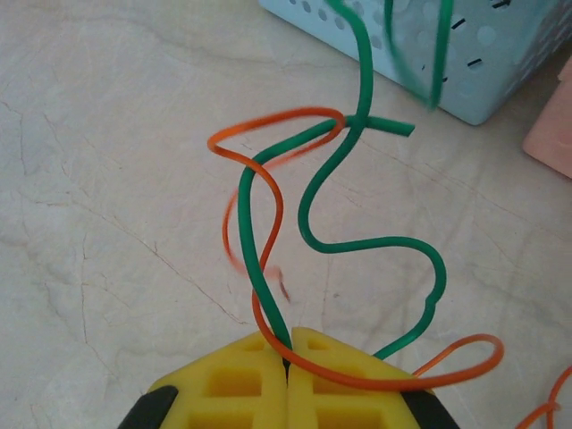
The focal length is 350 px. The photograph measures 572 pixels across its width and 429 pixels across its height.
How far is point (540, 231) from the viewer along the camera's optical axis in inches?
6.42

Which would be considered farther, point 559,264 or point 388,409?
point 559,264

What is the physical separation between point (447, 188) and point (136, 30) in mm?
268

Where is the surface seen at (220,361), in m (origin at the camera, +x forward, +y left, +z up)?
(0.073, 0.013, -0.030)

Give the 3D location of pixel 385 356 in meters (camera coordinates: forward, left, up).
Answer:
(0.144, -0.043, -0.058)

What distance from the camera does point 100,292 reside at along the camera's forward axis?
0.174 m

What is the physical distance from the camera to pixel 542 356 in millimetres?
138

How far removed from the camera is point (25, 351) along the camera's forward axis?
164 millimetres

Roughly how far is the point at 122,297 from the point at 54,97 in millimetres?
175

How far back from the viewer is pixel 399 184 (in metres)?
0.184

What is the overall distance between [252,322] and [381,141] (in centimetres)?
12.1

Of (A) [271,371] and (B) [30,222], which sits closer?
(A) [271,371]

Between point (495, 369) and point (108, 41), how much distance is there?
0.336 m

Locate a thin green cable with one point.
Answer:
[305, 215]

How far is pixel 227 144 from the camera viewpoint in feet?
0.697

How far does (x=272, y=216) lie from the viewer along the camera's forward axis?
184 mm

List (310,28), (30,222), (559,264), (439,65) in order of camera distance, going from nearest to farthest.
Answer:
(559,264)
(439,65)
(30,222)
(310,28)

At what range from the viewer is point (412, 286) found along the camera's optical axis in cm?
15.8
